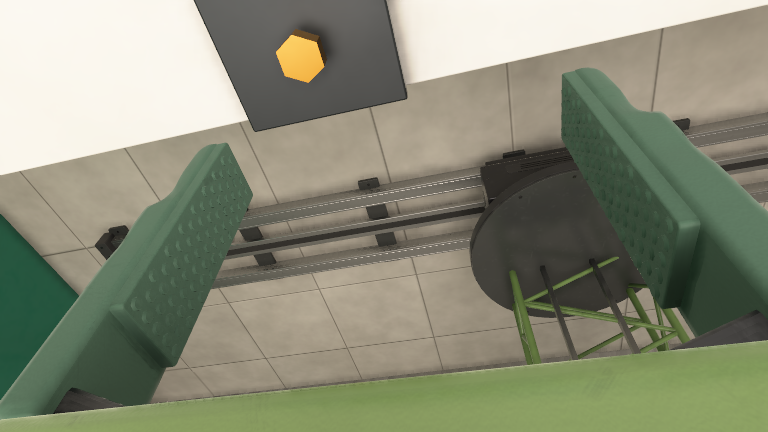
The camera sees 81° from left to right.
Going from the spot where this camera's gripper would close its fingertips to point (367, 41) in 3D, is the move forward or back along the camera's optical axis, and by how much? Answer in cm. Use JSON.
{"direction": "forward", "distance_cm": 17.9}

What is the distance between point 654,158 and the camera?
0.289 ft

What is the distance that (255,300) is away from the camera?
1.636 meters

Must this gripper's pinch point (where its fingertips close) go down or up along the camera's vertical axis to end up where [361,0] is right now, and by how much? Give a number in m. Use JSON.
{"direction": "up", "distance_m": 0.123}

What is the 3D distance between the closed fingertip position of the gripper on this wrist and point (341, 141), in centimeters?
110.2

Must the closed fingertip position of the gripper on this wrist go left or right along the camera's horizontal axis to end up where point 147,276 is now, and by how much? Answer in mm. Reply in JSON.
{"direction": "left", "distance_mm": 55}

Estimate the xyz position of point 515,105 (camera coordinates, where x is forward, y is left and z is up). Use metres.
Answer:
(1.148, -0.336, 0.282)

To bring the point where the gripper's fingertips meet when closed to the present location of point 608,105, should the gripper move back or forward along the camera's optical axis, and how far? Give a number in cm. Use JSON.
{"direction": "back", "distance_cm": 3.6}

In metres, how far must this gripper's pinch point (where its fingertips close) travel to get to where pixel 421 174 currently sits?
1.148

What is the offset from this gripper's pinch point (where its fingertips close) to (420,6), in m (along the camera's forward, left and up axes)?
(0.179, -0.024, 0.126)

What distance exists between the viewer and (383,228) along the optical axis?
1374 millimetres

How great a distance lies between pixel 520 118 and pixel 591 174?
44.25 inches

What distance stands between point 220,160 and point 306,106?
22.6cm

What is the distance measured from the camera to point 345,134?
1.212 m

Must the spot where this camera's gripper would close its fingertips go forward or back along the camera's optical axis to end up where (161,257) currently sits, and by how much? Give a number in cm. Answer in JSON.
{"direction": "back", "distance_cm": 3.8}

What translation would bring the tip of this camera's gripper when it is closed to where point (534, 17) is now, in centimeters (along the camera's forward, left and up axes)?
(18.1, -10.7, 12.0)

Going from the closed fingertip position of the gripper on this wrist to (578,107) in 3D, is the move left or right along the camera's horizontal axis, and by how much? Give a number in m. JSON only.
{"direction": "right", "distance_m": 0.048}

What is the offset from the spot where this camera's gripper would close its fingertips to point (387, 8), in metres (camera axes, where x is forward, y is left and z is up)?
(0.166, 0.000, 0.119)

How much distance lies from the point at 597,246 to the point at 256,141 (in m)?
0.922

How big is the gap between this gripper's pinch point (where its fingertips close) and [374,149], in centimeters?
110.6
